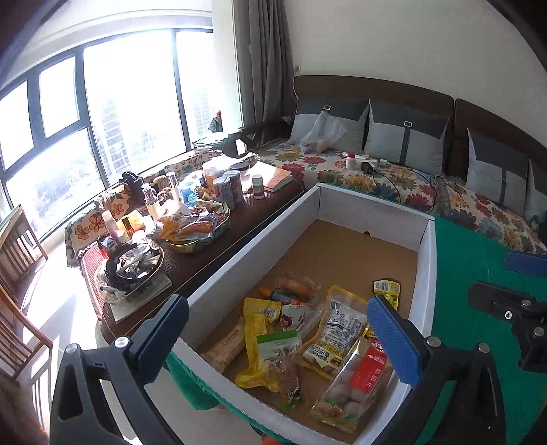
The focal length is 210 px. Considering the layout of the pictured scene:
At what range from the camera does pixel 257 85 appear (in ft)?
4.49

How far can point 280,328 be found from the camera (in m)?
0.33

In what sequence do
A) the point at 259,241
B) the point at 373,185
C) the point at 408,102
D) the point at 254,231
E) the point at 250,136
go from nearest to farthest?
the point at 259,241 → the point at 254,231 → the point at 373,185 → the point at 408,102 → the point at 250,136

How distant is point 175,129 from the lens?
233.9 cm

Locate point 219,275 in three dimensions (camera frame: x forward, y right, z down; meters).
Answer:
(0.309, -0.086, 0.060)

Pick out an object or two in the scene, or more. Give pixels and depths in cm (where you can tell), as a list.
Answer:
- green label (270, 346): 27.9 cm
- floral cover (376, 175): 97.6 cm
- white cardboard box (426, 246)
- clear peanut packet (338, 329)

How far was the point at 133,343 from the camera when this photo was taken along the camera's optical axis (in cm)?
6.0

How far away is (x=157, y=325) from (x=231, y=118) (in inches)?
70.97

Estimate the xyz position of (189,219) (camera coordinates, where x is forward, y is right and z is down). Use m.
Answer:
(0.599, -0.261, -0.049)

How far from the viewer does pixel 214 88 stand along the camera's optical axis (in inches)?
56.30

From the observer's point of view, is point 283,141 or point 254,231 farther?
point 283,141

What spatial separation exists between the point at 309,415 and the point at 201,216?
57.2 centimetres

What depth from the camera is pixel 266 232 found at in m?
0.39

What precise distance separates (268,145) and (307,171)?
0.58m

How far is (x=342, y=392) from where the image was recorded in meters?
0.20

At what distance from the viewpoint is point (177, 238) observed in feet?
1.85

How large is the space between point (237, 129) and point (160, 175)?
0.69 m

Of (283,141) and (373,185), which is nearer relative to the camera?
(373,185)
